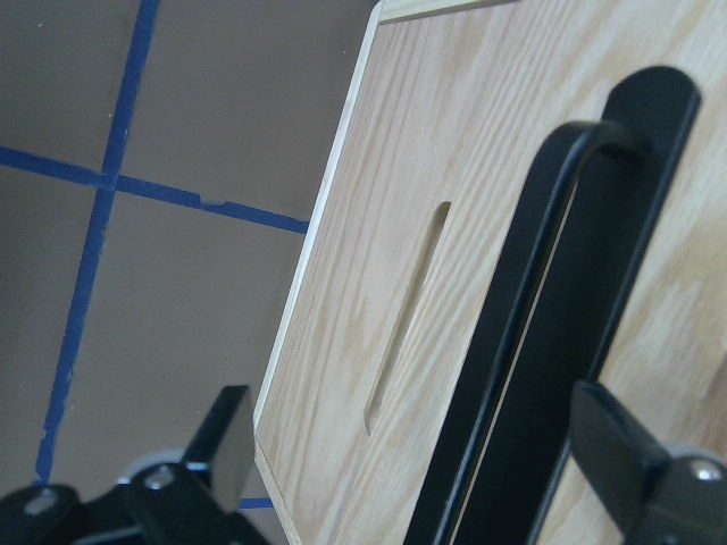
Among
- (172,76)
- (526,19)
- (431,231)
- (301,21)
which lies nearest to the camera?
(526,19)

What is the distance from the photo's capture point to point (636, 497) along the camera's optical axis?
10.7 cm

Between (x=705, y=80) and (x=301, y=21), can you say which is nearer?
(x=705, y=80)

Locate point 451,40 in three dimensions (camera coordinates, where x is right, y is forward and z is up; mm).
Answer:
(38, 259, 112)

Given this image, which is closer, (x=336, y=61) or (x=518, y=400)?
(x=518, y=400)

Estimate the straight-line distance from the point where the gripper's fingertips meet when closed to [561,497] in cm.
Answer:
5.9

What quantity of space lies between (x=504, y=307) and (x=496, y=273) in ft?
0.034

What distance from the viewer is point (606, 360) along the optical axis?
15.7 cm

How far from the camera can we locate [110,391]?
0.357 meters

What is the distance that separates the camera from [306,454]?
0.322 meters

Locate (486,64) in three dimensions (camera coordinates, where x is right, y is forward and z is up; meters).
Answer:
(0.049, 0.229, 0.089)

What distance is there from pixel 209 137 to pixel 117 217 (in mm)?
74

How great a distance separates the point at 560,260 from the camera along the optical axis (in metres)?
0.150

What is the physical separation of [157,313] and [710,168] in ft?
1.053

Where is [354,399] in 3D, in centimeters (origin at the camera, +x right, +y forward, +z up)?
(-1.0, 28.2, -6.8)

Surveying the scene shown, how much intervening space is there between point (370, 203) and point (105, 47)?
0.561 ft

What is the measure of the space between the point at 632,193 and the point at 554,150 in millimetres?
27

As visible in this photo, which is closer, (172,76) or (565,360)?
(565,360)

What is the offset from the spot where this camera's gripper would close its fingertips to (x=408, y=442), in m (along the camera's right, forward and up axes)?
(0.004, 0.075, -0.037)

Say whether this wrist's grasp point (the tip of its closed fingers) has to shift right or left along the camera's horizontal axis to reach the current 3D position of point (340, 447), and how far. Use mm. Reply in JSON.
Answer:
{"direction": "left", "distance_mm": 29}

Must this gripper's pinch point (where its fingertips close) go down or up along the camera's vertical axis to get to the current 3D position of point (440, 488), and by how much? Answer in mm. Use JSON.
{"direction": "down", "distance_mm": 28}

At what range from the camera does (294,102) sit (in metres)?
0.348

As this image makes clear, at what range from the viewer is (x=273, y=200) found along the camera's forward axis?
363 millimetres

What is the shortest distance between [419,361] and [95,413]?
0.247 m

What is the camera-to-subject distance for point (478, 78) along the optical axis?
0.232 m

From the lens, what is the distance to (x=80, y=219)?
0.316 m

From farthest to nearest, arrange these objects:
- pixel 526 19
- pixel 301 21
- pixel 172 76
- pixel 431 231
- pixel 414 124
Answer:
pixel 301 21 → pixel 172 76 → pixel 414 124 → pixel 431 231 → pixel 526 19
